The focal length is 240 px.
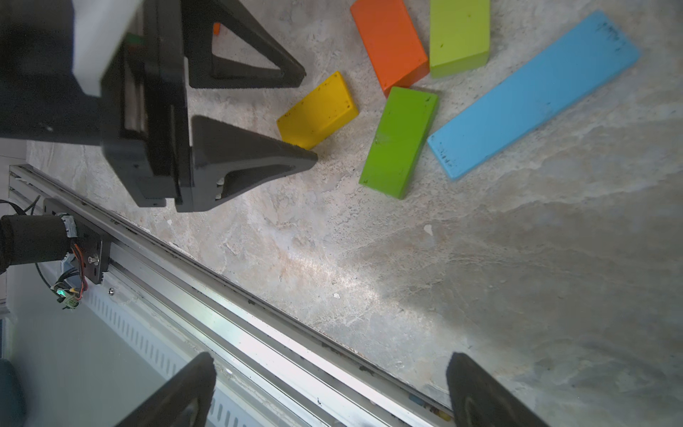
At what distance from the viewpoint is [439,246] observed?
15.7 cm

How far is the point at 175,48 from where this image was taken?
0.364ft

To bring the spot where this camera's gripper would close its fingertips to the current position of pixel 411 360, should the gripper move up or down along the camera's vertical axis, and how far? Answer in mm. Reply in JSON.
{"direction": "down", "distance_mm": 38}

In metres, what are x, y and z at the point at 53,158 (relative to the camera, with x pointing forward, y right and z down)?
(0.396, -0.461, -0.105)

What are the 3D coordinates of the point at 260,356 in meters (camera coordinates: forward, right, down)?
(0.221, -0.065, 0.112)

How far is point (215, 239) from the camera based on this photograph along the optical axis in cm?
24.4

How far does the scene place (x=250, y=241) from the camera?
22.5 cm

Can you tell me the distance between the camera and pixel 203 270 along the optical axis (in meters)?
0.25

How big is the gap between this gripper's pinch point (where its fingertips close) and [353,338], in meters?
0.10

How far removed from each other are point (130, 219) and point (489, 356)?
0.40 metres

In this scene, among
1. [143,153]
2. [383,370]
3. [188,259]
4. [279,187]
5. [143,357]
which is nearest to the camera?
[143,153]

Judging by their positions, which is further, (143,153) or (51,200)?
(51,200)

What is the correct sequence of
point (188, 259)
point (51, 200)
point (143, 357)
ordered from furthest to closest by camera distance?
point (51, 200) > point (143, 357) > point (188, 259)

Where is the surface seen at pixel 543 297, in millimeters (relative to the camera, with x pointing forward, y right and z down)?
(136, 121, 38)

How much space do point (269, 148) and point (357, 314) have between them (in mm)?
129

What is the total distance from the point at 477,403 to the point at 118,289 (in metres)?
0.41

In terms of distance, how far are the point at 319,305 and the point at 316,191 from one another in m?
0.09

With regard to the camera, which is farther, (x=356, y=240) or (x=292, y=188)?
(x=292, y=188)

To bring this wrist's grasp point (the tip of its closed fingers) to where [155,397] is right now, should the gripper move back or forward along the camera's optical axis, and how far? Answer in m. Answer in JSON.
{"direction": "back", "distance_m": 0.026}

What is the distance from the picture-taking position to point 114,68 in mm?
98

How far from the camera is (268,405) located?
219 mm

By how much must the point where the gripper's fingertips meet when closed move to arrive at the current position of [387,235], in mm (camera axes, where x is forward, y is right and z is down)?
(76, 39, -44)

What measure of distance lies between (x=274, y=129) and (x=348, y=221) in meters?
0.10

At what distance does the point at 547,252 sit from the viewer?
0.439 feet

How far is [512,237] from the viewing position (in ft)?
0.46

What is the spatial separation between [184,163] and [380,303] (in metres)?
0.15
